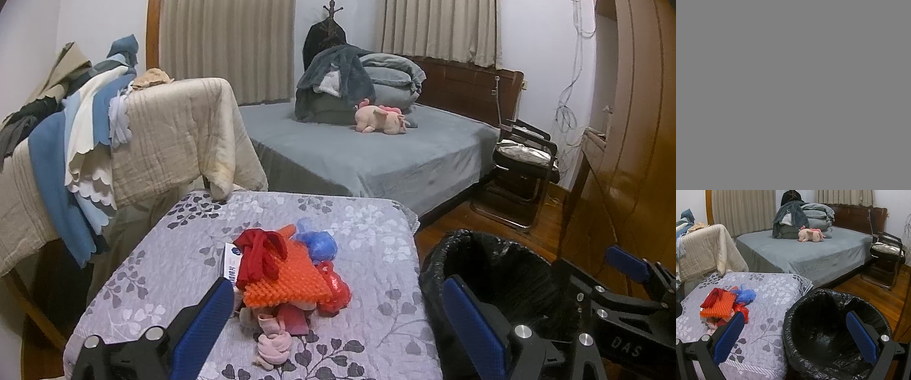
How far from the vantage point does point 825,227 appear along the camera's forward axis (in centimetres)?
141.5

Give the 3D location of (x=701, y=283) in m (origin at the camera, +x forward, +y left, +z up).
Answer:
(0.590, 0.547, 0.002)

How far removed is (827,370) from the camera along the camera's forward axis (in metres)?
0.211

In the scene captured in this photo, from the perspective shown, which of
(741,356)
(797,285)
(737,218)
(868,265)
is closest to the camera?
(741,356)

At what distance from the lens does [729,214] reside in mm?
1992

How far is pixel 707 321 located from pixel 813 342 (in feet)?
1.275

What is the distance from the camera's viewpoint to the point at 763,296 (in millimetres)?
489

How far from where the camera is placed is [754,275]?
2.053 feet

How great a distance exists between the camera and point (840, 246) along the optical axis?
1.221 meters

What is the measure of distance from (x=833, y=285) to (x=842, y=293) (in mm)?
930

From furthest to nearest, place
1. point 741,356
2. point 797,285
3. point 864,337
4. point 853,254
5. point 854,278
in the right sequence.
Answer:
point 854,278
point 853,254
point 797,285
point 741,356
point 864,337

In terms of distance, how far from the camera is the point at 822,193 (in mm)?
2303

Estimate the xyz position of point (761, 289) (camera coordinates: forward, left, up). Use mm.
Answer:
(531, 139, -19)

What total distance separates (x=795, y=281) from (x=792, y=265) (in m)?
0.337

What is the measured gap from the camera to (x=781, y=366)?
0.884 ft

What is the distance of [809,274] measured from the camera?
39.24 inches

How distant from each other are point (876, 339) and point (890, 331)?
33.5cm

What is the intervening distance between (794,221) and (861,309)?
1.374 metres

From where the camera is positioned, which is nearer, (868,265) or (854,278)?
(854,278)

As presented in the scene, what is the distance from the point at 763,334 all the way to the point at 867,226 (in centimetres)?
246.5

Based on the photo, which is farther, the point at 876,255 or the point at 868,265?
the point at 868,265

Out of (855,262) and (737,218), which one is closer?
(855,262)

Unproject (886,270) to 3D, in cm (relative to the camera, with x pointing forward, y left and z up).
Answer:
(156.7, -148.6, 21.6)
